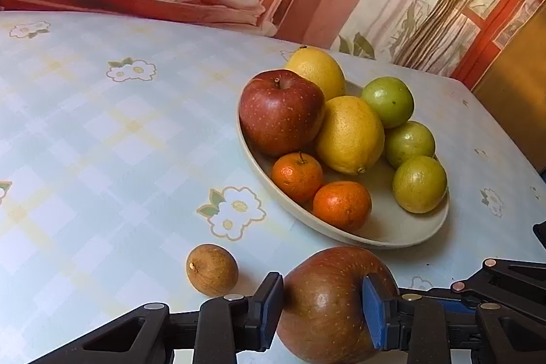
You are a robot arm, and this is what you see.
Which item is narrower across in real life, the small orange located at column 342, row 204 or the red apple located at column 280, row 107?
the small orange
where is the plate located at column 391, row 228 relative to the lemon located at column 351, row 138 in camera left/right, up/down, forward/back terms?
3.4 centimetres to the right; 6.7 centimetres down; 2.5 centimetres forward
Measured against the plate located at column 391, row 228, does the red apple sit left or right in the frame?
left
The small orange located at column 342, row 204 needs to end up where the plate located at column 391, row 228 is; how far left/right, up/down and forward/back should it go by the camera's axes?
4.2 centimetres to the right; 2.0 centimetres down; 5.3 centimetres forward
On the screen, to get to the small orange located at column 342, row 204, which vertical direction does the red apple need to take?
down
